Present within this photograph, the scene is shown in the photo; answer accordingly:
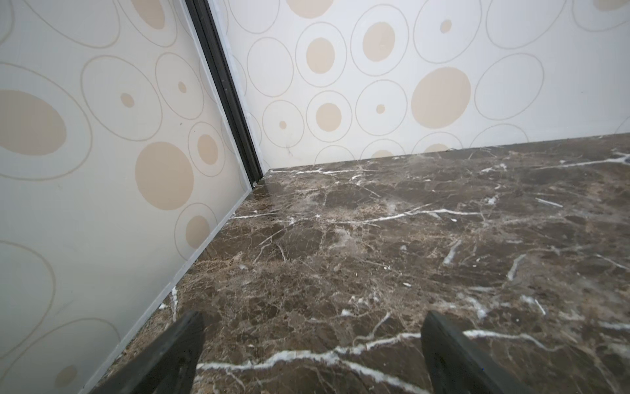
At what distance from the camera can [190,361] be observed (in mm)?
85

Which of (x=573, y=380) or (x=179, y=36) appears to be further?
(x=179, y=36)

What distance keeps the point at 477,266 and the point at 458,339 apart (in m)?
0.20

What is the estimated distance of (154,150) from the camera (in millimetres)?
348

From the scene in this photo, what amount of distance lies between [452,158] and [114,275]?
0.57 metres

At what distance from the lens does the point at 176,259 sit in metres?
0.38

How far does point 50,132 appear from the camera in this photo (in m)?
0.23

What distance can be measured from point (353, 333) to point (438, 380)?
0.12m

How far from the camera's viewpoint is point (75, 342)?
0.809 feet

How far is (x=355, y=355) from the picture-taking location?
184mm

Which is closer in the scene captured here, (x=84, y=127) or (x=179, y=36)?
(x=84, y=127)

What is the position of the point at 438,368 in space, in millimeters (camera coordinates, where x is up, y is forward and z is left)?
(-62, 84, -48)

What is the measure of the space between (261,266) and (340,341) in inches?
5.34

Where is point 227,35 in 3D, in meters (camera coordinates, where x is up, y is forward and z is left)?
(0.310, 0.457, 0.175)

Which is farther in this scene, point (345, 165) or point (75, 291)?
point (345, 165)

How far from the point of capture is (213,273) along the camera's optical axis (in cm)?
29.7

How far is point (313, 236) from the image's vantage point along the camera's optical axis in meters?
0.32

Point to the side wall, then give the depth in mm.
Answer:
(102, 171), 279 mm
